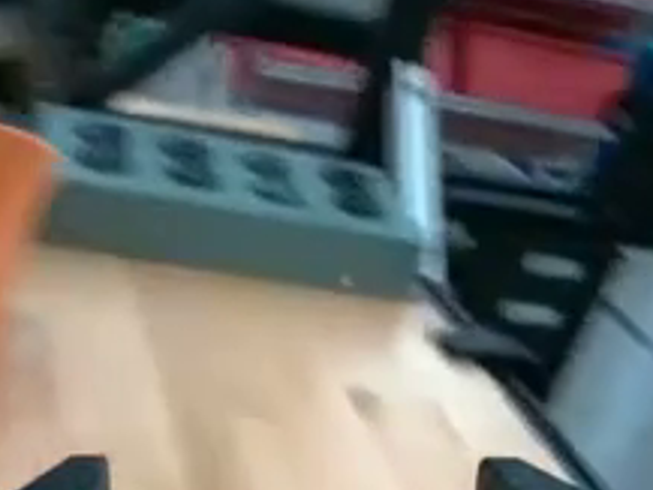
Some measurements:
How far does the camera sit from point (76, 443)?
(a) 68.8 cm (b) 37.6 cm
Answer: b
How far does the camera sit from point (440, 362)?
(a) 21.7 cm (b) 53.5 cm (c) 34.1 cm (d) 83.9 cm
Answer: b
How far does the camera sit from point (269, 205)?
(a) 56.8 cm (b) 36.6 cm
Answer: a
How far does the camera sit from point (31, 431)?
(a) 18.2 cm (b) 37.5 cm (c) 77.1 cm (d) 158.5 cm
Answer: b
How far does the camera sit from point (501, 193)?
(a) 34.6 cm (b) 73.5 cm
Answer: b
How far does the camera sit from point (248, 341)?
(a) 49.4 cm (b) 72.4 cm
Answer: a
